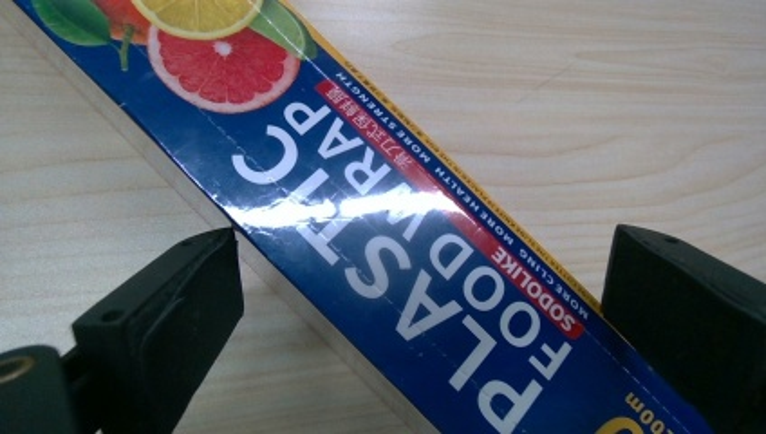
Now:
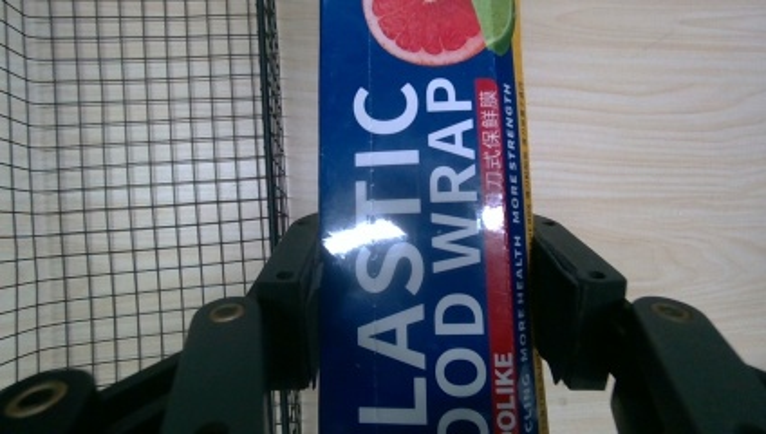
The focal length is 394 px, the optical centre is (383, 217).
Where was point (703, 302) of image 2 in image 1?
out of view
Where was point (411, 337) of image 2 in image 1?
moved
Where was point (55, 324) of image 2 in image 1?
out of view
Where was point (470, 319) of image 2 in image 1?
moved
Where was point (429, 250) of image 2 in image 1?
moved
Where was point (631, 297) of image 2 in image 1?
out of view
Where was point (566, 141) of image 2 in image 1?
hidden
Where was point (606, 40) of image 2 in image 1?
[475, 77]
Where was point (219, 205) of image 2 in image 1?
out of view
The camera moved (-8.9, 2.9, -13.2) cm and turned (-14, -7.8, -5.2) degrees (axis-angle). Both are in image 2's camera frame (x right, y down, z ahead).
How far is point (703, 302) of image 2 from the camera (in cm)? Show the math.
In image 1: out of view, so can't triangulate
Depth by eye ≈ 28.7 cm
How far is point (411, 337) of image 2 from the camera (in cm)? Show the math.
In image 1: it moved, so can't triangulate
Depth by eye ≈ 7.6 cm
